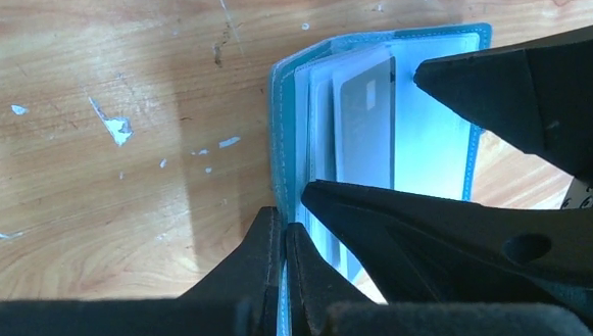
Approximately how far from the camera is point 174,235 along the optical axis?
16.8 cm

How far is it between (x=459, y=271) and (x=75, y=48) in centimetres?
12.7

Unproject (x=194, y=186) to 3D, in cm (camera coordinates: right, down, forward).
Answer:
(-3.9, 0.7, 16.7)

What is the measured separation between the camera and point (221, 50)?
0.157 metres

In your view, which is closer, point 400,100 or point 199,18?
point 199,18

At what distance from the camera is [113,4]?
13.3 centimetres

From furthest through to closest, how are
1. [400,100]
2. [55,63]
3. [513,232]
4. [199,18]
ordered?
[400,100] > [199,18] > [55,63] > [513,232]

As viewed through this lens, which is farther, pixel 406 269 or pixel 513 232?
pixel 406 269

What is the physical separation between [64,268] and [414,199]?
117 millimetres

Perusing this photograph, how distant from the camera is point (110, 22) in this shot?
134 mm

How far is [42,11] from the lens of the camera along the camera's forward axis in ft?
0.403

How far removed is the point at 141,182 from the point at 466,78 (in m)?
0.135

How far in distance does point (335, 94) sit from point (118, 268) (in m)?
0.100

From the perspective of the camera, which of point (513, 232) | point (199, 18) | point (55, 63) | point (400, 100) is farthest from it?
point (400, 100)

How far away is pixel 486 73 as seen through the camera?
176 mm

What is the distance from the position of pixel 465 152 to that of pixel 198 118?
15.6 centimetres

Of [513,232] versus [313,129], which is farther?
[313,129]

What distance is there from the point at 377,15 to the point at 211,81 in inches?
3.21

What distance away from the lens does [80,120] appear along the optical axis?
0.137m

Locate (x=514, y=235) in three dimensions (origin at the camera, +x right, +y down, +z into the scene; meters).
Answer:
(0.047, 0.015, 0.095)

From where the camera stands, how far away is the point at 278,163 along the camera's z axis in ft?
0.441

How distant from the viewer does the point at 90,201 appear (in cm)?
14.6

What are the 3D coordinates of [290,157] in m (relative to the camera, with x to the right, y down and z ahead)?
(-0.002, -0.003, 0.137)
